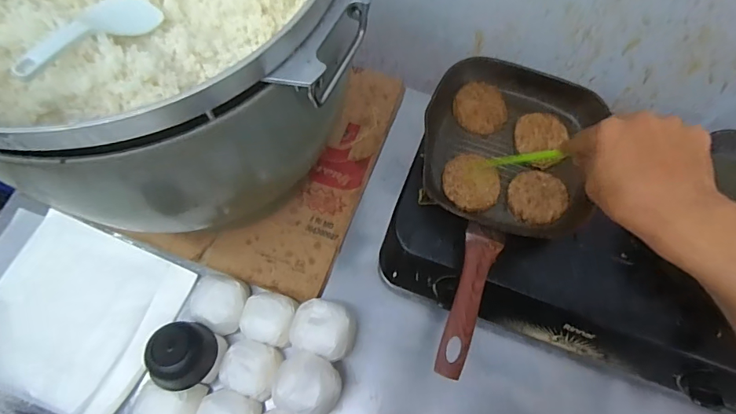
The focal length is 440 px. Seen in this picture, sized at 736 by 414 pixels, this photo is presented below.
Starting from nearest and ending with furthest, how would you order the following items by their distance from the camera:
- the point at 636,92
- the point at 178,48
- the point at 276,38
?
the point at 276,38 < the point at 178,48 < the point at 636,92

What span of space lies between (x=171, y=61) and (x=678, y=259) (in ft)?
1.806

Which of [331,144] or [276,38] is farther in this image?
[331,144]

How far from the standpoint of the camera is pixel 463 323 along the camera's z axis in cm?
49.4

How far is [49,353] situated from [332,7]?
64.7 centimetres

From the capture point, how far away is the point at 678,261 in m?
0.311

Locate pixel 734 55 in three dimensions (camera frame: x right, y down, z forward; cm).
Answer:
(62.8, -25.9, 74.7)

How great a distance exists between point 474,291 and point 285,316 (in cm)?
27.2

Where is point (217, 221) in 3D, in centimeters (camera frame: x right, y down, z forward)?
(-22.7, 2.2, 67.2)

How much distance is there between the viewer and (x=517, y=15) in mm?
853

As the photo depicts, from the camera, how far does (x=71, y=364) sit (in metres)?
0.652

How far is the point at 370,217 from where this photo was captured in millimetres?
726

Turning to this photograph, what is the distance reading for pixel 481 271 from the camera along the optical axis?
1.722 feet

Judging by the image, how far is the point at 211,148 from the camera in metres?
0.546

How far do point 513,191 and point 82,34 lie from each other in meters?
0.531

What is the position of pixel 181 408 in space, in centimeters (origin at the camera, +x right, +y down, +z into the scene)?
(-25.1, 27.3, 58.8)

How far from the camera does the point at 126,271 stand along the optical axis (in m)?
0.693

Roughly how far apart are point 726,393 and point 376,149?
1.977 feet

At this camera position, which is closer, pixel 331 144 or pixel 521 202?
pixel 521 202

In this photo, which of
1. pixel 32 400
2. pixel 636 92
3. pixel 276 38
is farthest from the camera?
pixel 636 92

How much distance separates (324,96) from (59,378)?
580 mm

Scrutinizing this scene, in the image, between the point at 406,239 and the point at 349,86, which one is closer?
the point at 406,239

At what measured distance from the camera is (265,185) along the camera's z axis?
2.167 ft
